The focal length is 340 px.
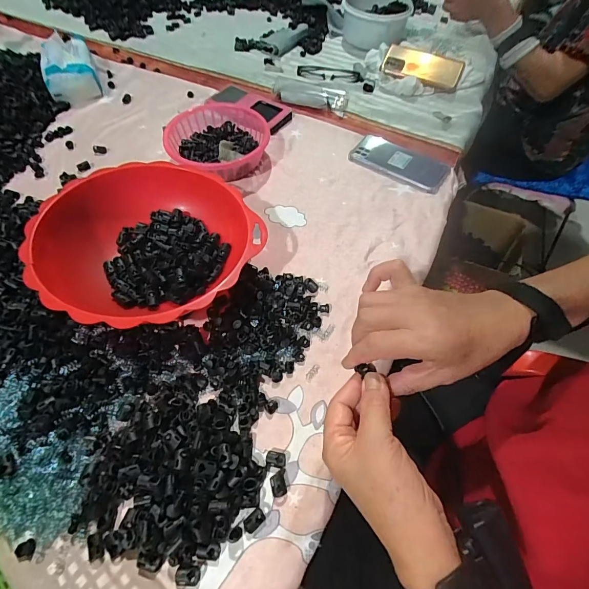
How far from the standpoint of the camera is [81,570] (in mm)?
299

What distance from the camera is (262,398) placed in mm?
371

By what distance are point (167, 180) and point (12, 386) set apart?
0.968ft

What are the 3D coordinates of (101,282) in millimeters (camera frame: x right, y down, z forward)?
(-238, -14, 421)

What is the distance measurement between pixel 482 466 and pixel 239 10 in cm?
119.6

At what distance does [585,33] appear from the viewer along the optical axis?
672 millimetres

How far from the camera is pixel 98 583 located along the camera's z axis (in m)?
0.29

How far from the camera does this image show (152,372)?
0.38 meters

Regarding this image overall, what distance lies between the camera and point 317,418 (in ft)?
1.20

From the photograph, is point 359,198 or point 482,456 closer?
point 482,456

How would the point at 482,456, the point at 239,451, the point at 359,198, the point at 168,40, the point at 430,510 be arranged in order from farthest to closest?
the point at 168,40, the point at 359,198, the point at 482,456, the point at 239,451, the point at 430,510

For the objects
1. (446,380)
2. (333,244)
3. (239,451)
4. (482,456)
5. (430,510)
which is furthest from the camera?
(333,244)

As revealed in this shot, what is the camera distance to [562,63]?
2.353ft

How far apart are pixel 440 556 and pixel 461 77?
83.4 cm

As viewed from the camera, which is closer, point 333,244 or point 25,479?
point 25,479

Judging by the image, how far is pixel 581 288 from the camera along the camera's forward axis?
12.32 inches

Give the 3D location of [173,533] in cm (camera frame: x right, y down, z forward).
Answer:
(-10.5, 20.7, 29.6)

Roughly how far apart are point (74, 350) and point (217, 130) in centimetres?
44.1

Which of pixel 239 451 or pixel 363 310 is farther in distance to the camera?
pixel 239 451

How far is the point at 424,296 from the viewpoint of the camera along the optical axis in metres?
0.29

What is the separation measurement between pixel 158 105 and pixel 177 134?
0.16 m

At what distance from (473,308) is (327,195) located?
332mm

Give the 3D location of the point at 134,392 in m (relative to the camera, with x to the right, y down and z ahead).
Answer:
(-0.173, 0.106, 0.369)
